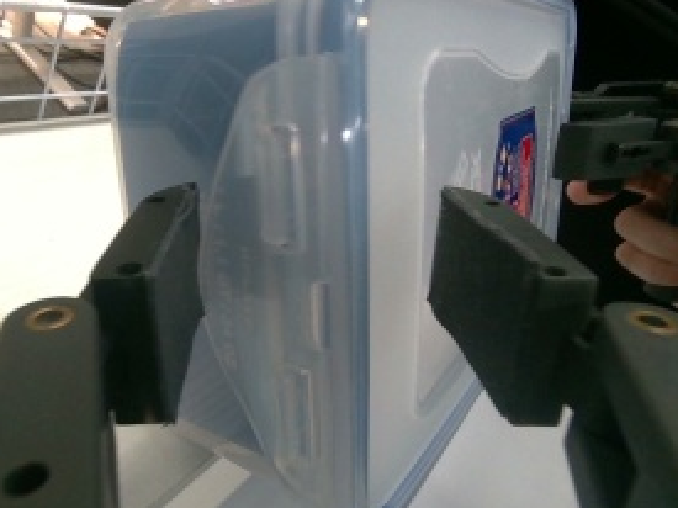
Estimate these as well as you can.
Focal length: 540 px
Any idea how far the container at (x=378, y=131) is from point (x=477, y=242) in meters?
0.034m

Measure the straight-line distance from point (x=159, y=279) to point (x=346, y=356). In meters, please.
0.051m

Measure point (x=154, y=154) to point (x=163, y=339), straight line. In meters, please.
0.087m

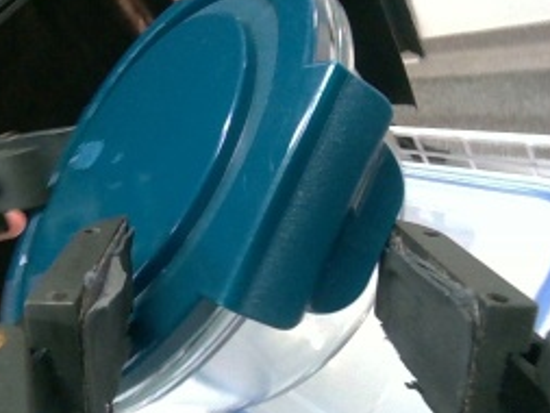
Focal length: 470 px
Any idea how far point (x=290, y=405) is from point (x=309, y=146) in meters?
0.094m

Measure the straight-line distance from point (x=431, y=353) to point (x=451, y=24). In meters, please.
1.923m

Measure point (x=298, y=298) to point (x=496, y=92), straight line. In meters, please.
1.699m

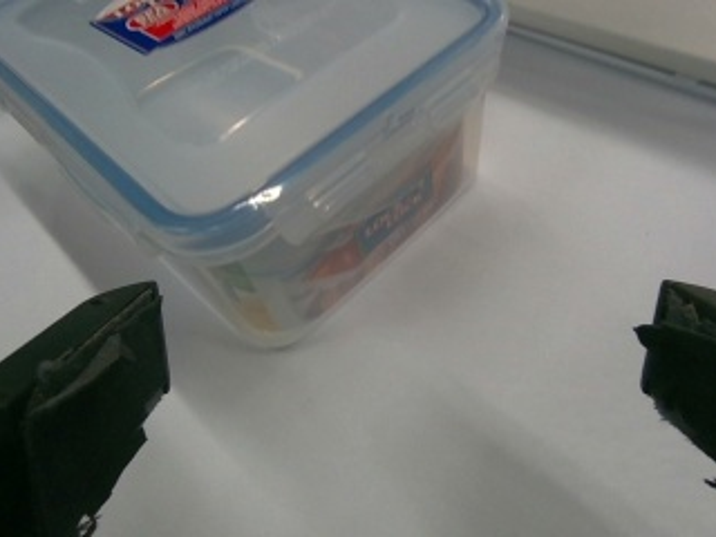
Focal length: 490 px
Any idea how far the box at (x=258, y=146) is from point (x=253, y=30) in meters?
0.055m

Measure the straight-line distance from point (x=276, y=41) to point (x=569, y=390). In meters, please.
0.137m

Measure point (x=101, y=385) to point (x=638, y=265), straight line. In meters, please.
0.160m

